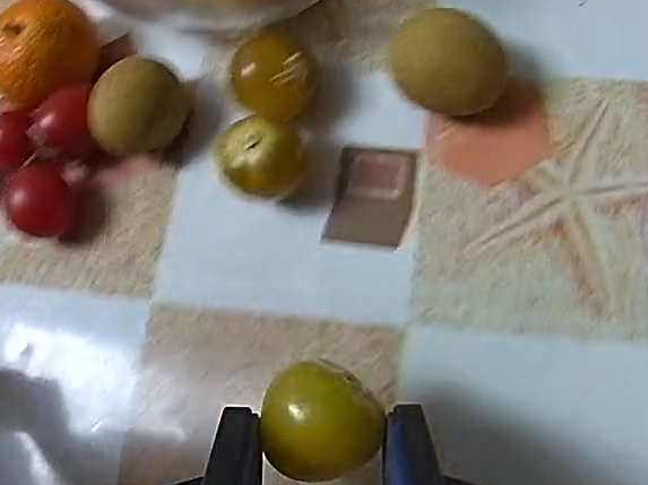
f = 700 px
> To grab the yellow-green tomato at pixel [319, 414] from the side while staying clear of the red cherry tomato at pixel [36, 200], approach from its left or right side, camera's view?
Right
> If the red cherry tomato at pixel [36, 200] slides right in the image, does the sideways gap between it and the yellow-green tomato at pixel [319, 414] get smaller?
Yes
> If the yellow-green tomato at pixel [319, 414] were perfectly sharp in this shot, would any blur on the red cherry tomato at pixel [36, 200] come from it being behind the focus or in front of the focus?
Behind the focus
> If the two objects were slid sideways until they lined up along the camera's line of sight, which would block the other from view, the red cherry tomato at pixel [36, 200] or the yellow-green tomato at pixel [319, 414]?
The yellow-green tomato
